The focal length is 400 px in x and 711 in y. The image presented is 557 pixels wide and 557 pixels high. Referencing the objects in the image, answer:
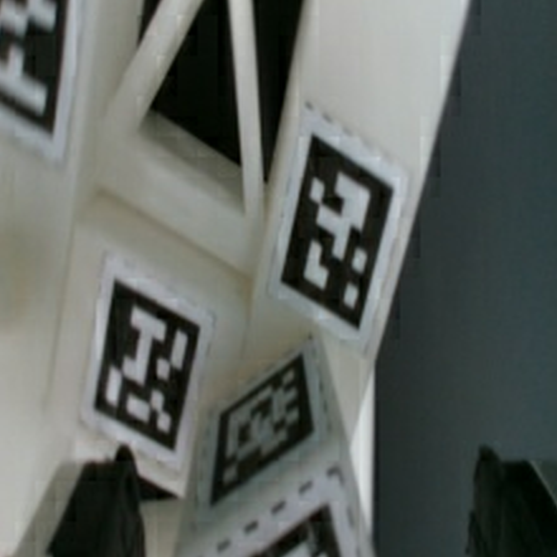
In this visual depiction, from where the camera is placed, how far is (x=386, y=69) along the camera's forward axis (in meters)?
0.088

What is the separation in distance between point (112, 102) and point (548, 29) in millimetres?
185

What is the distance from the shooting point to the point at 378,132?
0.297ft

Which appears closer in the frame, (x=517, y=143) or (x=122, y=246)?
(x=122, y=246)

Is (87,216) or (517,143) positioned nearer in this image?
(87,216)

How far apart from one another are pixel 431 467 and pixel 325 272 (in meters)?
0.153

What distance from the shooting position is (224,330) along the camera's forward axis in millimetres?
97

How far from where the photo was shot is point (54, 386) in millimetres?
97

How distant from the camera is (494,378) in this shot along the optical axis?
209 mm

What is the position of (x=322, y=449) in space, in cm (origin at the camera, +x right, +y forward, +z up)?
(0.8, 6.9, -1.7)

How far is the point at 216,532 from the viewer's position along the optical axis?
0.069 metres

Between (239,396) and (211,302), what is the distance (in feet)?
0.046

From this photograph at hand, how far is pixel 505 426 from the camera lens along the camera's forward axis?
215 mm

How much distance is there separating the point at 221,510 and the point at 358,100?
0.056 m

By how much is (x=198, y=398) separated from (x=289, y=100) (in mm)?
46

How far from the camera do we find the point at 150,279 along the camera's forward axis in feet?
0.309

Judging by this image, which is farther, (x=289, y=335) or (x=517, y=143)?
(x=517, y=143)

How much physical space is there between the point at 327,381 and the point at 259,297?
0.022 m

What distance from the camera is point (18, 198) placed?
90 millimetres

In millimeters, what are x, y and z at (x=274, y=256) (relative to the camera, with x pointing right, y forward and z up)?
(-1, 94, 3)

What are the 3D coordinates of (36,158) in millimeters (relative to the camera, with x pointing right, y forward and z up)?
(-53, 88, 15)
